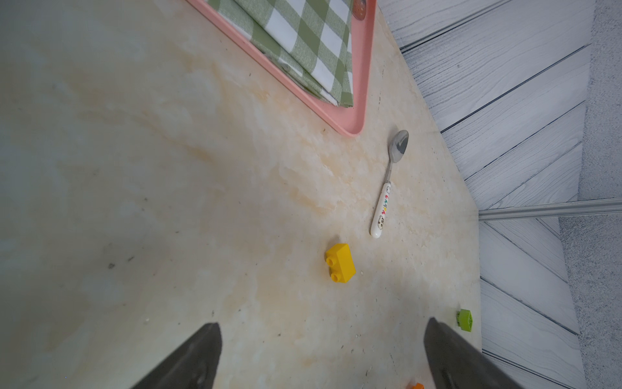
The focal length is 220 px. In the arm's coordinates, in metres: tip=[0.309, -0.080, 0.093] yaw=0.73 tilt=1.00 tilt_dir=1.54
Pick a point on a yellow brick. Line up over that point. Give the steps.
Yellow brick: at (340, 263)
Where the gripper would land: (232, 300)
Error right in the image ≈ 0.099 m
Error up in the image ≈ 0.020 m
Image right, in the arm's axes = (cos(yaw), sin(yaw)) = (cos(0.73), sin(0.73)) = (0.745, 0.667)
Image up, in the arm's axes = (-sin(yaw), cos(yaw)) = (-0.667, 0.745)
Move = error right * image right + error up * image up = 0.099 * (0.745, 0.667) + 0.020 * (-0.667, 0.745) = (0.060, 0.081) m
New position = tip + move = (0.309, -0.080) + (0.060, 0.081) = (0.369, 0.001) m
Distance to move = sqrt(0.060^2 + 0.081^2) = 0.101 m
Lined up to begin with (within 0.02 m)? 0.101 >= 0.02, so no
